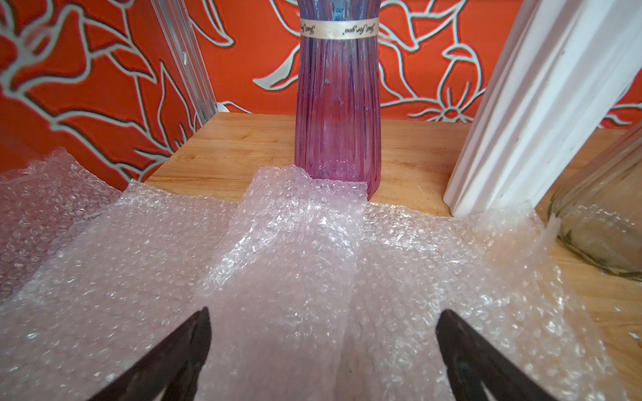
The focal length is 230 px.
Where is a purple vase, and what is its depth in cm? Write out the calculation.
Position in the image: (337, 104)
Opposite edges: (297, 99), (379, 99)
Size in pixels = 379 - 297 = 82 px
Actual size ≈ 7.4 cm
Depth = focal length × actual size / size in pixels = 230 × 7.4 / 82 = 20.8 cm
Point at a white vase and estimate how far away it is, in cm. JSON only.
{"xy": [535, 104], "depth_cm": 16.1}
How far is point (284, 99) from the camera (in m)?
0.47
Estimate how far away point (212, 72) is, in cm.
45.2
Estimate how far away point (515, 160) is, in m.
0.19
